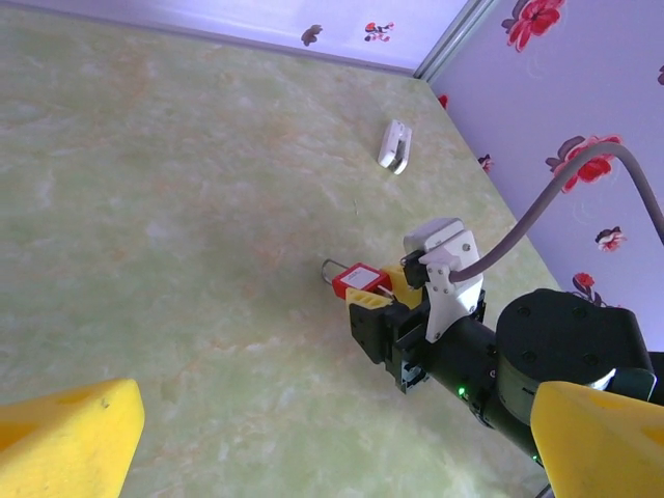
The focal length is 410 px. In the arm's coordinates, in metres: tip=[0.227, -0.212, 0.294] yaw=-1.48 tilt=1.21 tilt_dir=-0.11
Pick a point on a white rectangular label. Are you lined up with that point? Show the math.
White rectangular label: at (360, 277)
Going straight down, the gripper lands at: (153, 493)
Offset right in the image ≈ 0.131 m
Offset up in the image ≈ 0.182 m
Image right, in the arm's axes = (cos(yaw), sin(yaw)) = (cos(-1.48), sin(-1.48)) = (0.091, -0.996)
Image up, in the arm's axes = (-sin(yaw), cos(yaw)) = (0.996, 0.091)
Move = offset right * image right + offset up * image up = 0.131 * (0.091, -0.996) + 0.182 * (0.996, 0.091) = (0.193, -0.114) m
Goal = tip + move = (0.227, -0.212) + (0.193, -0.114) = (0.420, -0.326) m
Distance to move = sqrt(0.193^2 + (-0.114)^2) = 0.224 m
Lined up (within 0.02 m)? 0.224 >= 0.02, so no
